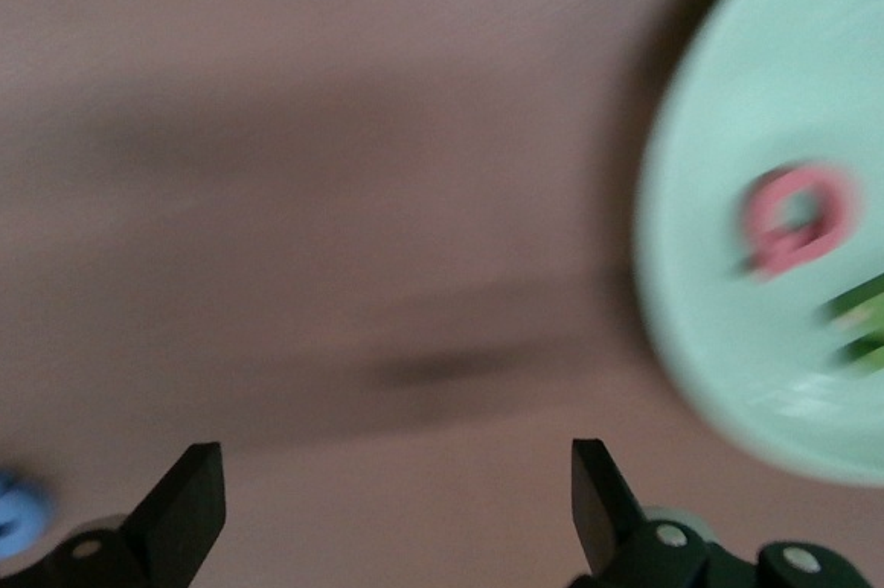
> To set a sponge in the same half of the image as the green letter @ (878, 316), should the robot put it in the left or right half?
Right.
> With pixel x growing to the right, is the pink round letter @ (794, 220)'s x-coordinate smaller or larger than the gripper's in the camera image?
Larger.
